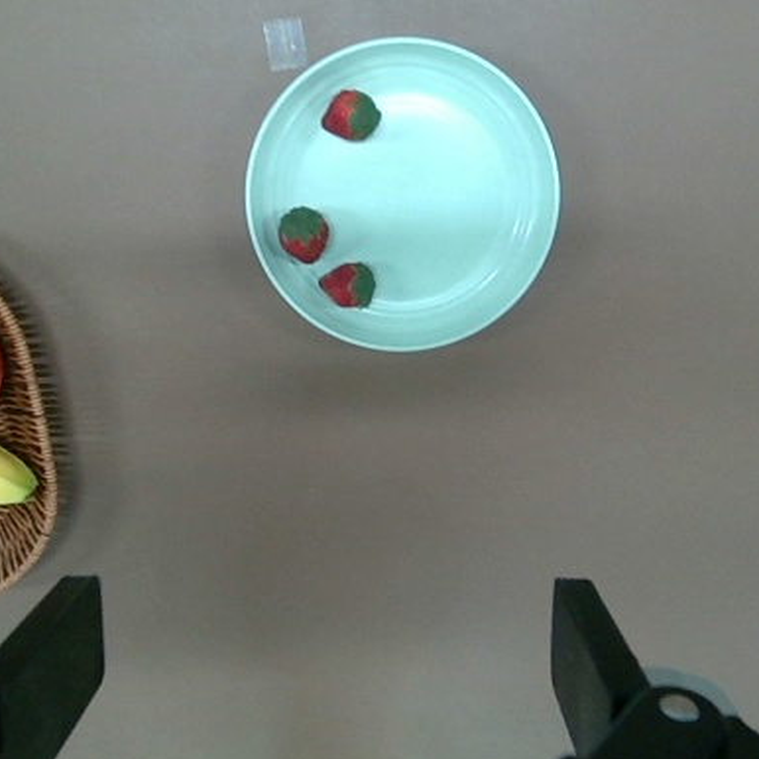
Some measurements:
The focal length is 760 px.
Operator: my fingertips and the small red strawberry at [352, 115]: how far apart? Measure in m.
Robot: 0.344 meters
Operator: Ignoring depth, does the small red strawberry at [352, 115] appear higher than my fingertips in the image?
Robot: yes
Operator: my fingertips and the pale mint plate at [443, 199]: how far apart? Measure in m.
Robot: 0.365 meters
